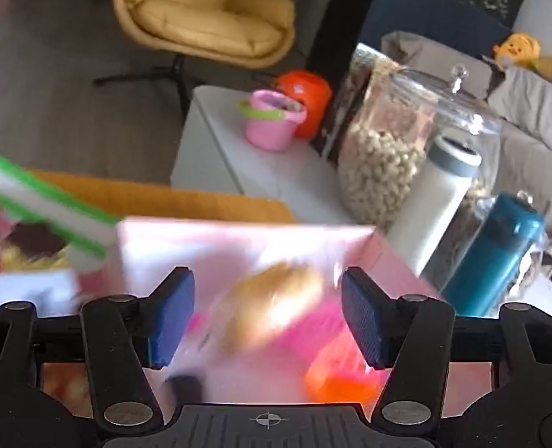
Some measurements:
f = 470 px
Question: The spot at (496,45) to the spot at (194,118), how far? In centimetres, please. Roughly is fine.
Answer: 198 centimetres

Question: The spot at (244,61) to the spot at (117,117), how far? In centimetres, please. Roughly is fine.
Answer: 54 centimetres

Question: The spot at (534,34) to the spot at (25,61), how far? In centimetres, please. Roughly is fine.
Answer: 261 centimetres

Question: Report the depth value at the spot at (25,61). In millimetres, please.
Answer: 1881 millimetres

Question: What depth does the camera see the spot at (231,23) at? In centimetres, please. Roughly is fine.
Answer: 166 centimetres

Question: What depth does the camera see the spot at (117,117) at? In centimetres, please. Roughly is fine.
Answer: 173 centimetres

